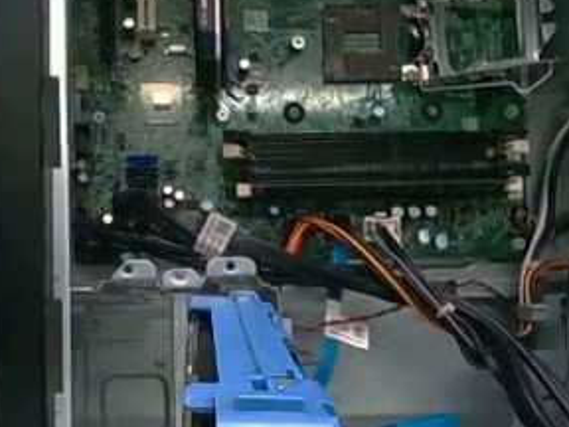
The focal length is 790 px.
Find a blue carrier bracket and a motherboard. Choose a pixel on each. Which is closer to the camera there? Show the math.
Blue carrier bracket: pixel (275, 418), depth ≈ 11.4 cm
Motherboard: pixel (311, 14), depth ≈ 42.7 cm
Compare the depths: 11.4 < 42.7
Closer: blue carrier bracket
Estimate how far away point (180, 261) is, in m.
0.36
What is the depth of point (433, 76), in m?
0.42
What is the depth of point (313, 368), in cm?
36.9
